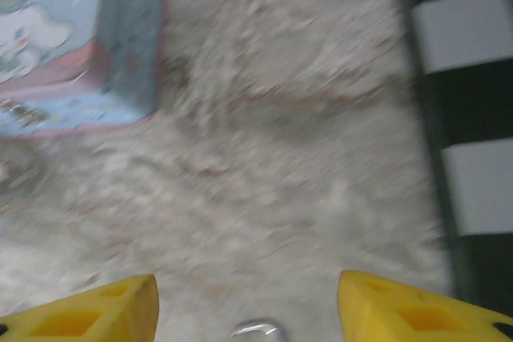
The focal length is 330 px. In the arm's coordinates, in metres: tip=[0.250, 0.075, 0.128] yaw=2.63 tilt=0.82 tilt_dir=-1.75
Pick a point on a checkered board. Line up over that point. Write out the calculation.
Checkered board: at (458, 1)
Where the gripper would land: (312, 277)
Gap right in the image ≈ 0.090 m
Gap up in the image ≈ 0.134 m
Image right, in the arm's axes = (cos(yaw), sin(yaw)) = (cos(2.63), sin(2.63)) = (-0.872, 0.490)
Image up, in the arm's axes = (-sin(yaw), cos(yaw)) = (-0.490, -0.872)
Move = gap right × image right + gap up × image up = 0.090 × (-0.872, 0.490) + 0.134 × (-0.490, -0.872) = (-0.144, -0.073) m
Goal = tip + move = (0.250, 0.075) + (-0.144, -0.073) = (0.106, 0.002) m
Length of the move = √((-0.144)² + (-0.073)²) = 0.161 m
Lined up before moving (within 0.02 m)? 0.161 ≥ 0.02, so no
